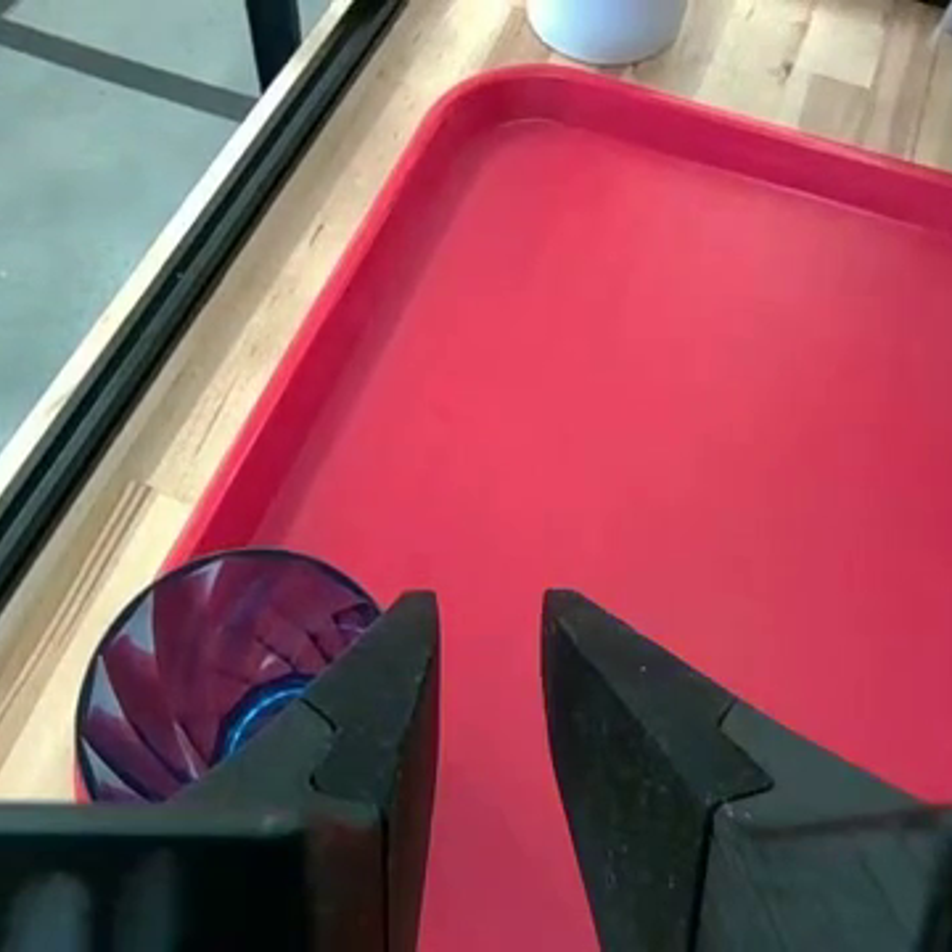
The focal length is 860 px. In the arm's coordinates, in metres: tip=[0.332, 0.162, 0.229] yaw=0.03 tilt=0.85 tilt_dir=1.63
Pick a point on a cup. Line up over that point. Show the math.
Cup: pixel (218, 673)
Where the gripper would land: (475, 842)
Offset right in the picture ~ -0.078 m
Offset up in the picture ~ 0.038 m
Picture right, in the arm's axes = (cos(yaw), sin(yaw)) = (cos(0.03), sin(0.03)) = (1.000, 0.030)
Picture up, in the arm's axes = (-sin(yaw), cos(yaw)) = (-0.030, 1.000)
Move = offset right * picture right + offset up * picture up = -0.078 * (1.000, 0.030) + 0.038 * (-0.030, 1.000) = (-0.079, 0.036) m
Goal = tip + move = (0.332, 0.162) + (-0.079, 0.036) = (0.253, 0.198) m
Length of the move = sqrt((-0.079)**2 + 0.036**2) = 0.087 m
Lined up to begin with (within 0.02 m)? 0.087 >= 0.02, so no
